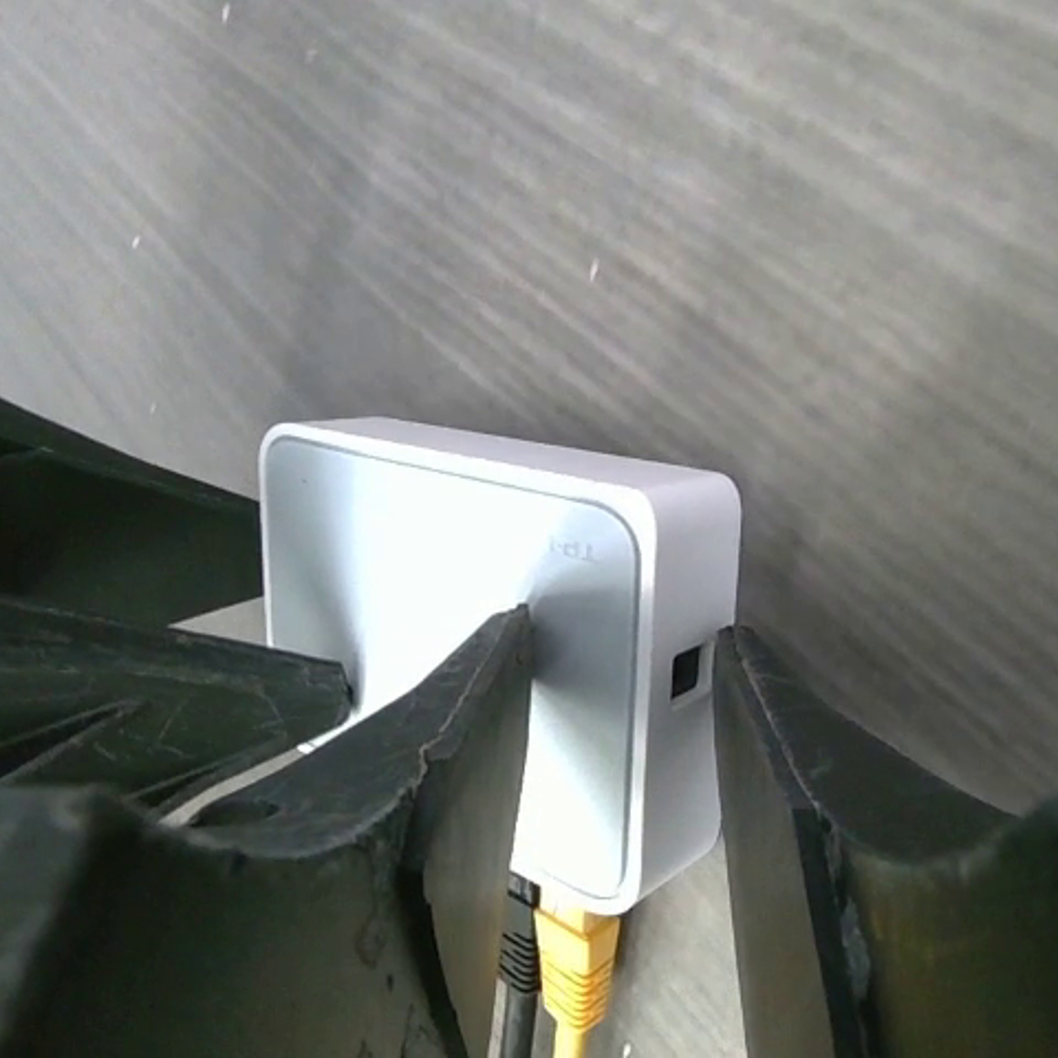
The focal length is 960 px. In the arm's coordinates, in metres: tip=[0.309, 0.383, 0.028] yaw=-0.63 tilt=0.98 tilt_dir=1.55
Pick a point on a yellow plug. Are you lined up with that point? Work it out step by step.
Yellow plug: pixel (578, 935)
Where the gripper would land if lowered straight down: (620, 639)
Offset right in the image ≈ -0.015 m
Offset up in the image ≈ -0.058 m
Image right, in the arm's axes = (cos(yaw), sin(yaw)) = (cos(-0.63), sin(-0.63)) = (0.808, -0.589)
Image up, in the arm's axes = (-sin(yaw), cos(yaw)) = (0.589, 0.808)
Move = offset right · image right + offset up · image up = -0.015 · (0.808, -0.589) + (-0.058) · (0.589, 0.808) = (-0.046, -0.038) m
Goal = tip + move = (0.309, 0.383) + (-0.046, -0.038) = (0.263, 0.345) m
Length of the move = √((-0.046)² + (-0.038)²) = 0.060 m
Lined up (within 0.02 m)? 0.060 ≥ 0.02, so no
